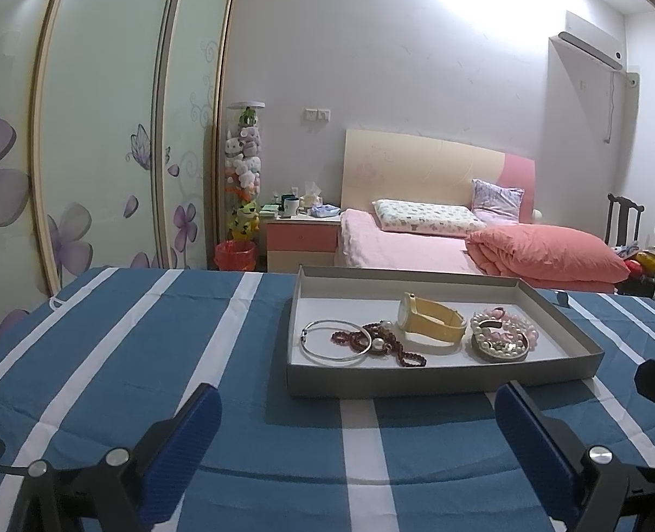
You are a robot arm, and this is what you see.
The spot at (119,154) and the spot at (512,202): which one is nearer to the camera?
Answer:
spot at (119,154)
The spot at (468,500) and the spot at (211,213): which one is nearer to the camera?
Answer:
spot at (468,500)
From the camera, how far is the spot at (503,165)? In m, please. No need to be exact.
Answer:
2.2
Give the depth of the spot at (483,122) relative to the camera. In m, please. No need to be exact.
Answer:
2.1
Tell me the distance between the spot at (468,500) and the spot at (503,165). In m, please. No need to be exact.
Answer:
2.5
